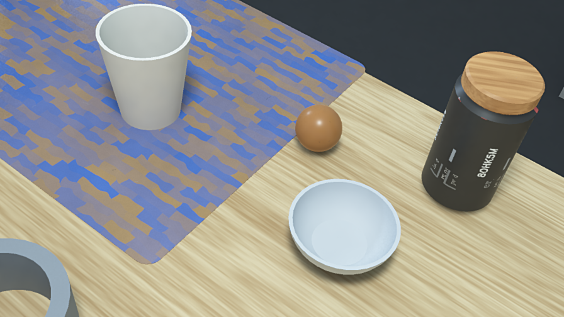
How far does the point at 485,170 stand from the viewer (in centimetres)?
51.0

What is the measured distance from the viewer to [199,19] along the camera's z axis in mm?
710

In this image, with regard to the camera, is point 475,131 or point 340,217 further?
point 340,217

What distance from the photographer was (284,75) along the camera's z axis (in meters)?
0.658

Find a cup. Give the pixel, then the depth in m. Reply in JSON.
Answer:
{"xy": [146, 78], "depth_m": 0.532}

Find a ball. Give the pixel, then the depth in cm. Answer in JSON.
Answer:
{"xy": [318, 127], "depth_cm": 55.7}

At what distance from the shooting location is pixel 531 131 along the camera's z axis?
1580 millimetres

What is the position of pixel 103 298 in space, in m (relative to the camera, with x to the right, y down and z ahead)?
(-0.131, 0.103, 0.469)

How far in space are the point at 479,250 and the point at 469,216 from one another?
3.6cm

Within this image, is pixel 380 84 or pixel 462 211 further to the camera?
pixel 380 84

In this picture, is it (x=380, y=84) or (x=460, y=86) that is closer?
(x=460, y=86)

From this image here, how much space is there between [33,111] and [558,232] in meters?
0.481

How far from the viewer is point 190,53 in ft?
2.195

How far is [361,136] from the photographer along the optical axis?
608 mm

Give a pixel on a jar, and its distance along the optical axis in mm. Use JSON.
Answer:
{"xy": [481, 129], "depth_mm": 481}

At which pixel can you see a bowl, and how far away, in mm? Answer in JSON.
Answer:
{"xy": [344, 226], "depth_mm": 529}

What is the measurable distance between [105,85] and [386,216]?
0.302 metres

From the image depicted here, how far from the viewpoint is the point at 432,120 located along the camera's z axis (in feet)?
2.075

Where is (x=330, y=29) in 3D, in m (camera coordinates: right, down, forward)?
(0.137, -0.364, 1.796)

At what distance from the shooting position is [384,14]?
1870 millimetres

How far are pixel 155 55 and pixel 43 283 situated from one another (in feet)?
0.792
